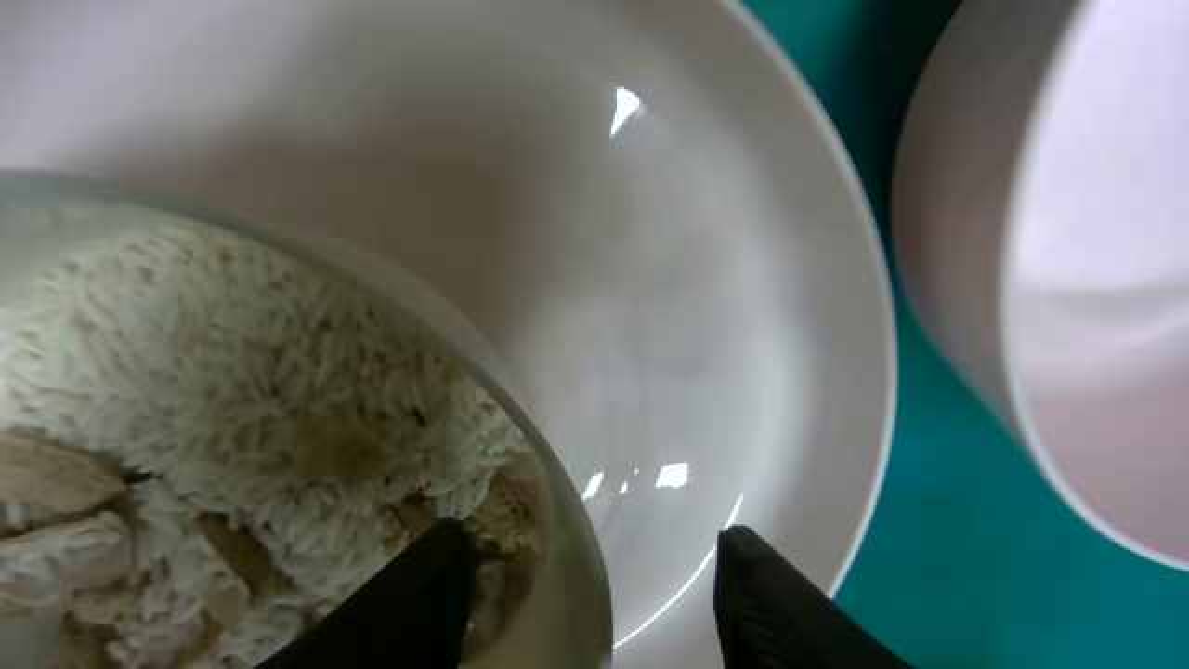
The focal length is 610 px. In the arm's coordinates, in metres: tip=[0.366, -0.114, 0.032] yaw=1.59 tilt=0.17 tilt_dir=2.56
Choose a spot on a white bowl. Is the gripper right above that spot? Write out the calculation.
White bowl: at (571, 155)
Spot straight below the gripper: (579, 470)
Gap right in the image ≈ -0.001 m
Gap up in the image ≈ 0.059 m
Image right, in the arm's axes = (cos(yaw), sin(yaw)) = (cos(1.59), sin(1.59)) = (-0.019, 1.000)
Image up, in the arm's axes = (-sin(yaw), cos(yaw)) = (-1.000, -0.019)
Move = gap right × image right + gap up × image up = -0.001 × (-0.019, 1.000) + 0.059 × (-1.000, -0.019) = (-0.059, -0.002) m
Goal = tip + move = (0.366, -0.114) + (-0.059, -0.002) = (0.307, -0.116) m
Length of the move = √((-0.059)² + (-0.002)²) = 0.059 m
Lined up (within 0.02 m)? 0.059 ≥ 0.02, so no
